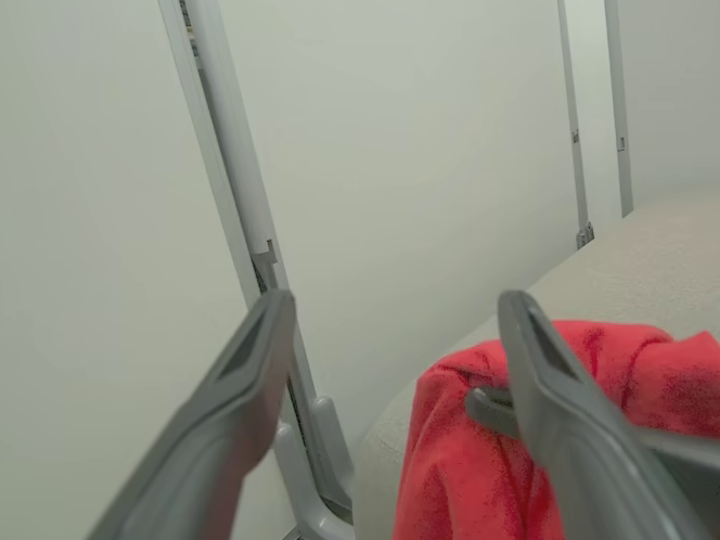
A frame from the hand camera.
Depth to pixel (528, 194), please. 123.8 cm
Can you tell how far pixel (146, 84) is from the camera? 62.4 cm
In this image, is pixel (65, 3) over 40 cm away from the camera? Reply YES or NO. YES
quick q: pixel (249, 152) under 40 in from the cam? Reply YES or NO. YES
